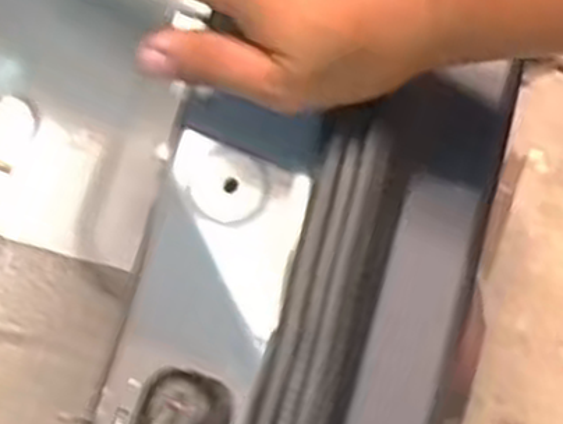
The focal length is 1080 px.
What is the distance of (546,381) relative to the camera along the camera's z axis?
3.700 feet

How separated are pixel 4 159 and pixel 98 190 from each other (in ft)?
0.222

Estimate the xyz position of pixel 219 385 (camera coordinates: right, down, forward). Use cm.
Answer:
(-2.8, 7.8, 48.5)

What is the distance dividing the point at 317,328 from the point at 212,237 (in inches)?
2.49

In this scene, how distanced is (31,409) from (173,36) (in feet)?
0.955

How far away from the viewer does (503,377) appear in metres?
1.124

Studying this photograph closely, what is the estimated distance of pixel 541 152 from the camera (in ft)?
3.814

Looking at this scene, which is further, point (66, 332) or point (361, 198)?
point (66, 332)

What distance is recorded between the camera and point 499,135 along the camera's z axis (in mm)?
553

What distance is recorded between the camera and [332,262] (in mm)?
479

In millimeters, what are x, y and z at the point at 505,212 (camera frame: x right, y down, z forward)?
(235, 1, 1155)

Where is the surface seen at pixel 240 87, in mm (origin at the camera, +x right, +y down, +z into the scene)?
(-17, -53, 457)

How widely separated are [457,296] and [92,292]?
245 mm

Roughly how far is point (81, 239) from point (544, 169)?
62.9 centimetres

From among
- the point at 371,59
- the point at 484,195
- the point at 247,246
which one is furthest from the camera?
the point at 484,195

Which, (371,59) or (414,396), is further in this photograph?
(414,396)

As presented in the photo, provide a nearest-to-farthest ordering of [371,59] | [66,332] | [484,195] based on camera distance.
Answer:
[371,59] → [484,195] → [66,332]

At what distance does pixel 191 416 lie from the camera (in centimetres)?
48.1

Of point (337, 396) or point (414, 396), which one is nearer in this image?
point (337, 396)

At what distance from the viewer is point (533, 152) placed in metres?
1.162

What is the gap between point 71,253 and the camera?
68.3 cm

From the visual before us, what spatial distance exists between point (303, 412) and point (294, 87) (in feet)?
0.456

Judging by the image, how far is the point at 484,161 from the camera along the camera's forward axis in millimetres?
543
